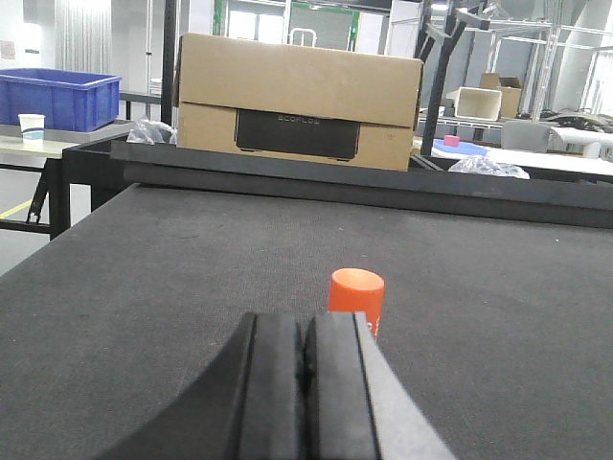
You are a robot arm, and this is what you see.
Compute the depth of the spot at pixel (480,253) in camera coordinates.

Approximately 723 mm.

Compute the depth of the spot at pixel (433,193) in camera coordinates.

Approximately 913 mm.

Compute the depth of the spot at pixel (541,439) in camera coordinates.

Approximately 338 mm.

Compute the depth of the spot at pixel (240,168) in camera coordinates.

Approximately 879 mm.

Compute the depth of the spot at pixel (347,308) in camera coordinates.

Approximately 392 mm.

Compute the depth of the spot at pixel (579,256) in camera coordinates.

Approximately 757 mm.

